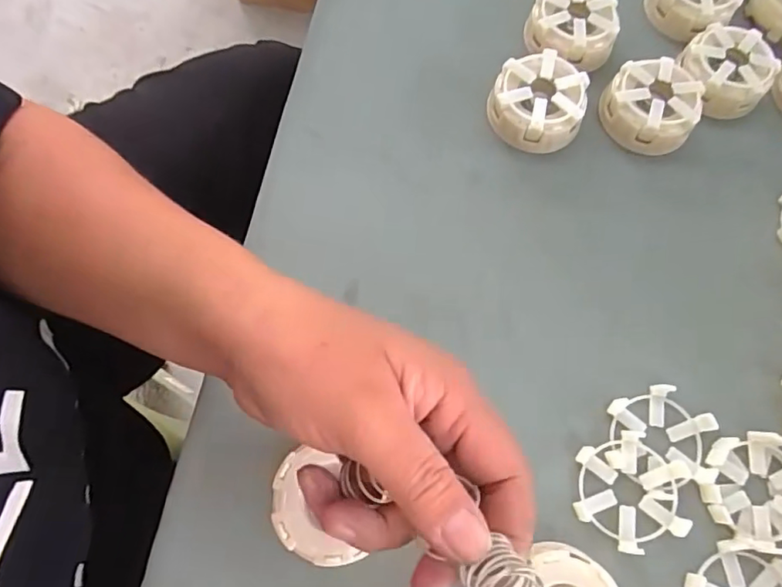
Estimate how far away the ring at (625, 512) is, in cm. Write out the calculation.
Endpoints: (632, 431), (632, 555)
Real size ≈ 6.6 cm
Apparent size = 555 - 431 = 124 px
Focal length ≈ 530 px
Distance = focal length * real size / apparent size = 530 * 6.6 / 124 = 28.2 cm
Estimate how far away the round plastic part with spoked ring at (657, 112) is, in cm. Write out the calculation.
Endpoints: (598, 107), (702, 107)
Real size ≈ 7.1 cm
Apparent size = 702 - 598 = 104 px
Distance = focal length * real size / apparent size = 530 * 7.1 / 104 = 36.2 cm
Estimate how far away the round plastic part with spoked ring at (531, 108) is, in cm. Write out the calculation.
Endpoints: (544, 49), (543, 154)
Real size ≈ 7.0 cm
Apparent size = sqrt((544 - 543)^2 + (154 - 49)^2) = 105 px
Distance = focal length * real size / apparent size = 530 * 7.0 / 105 = 35.3 cm
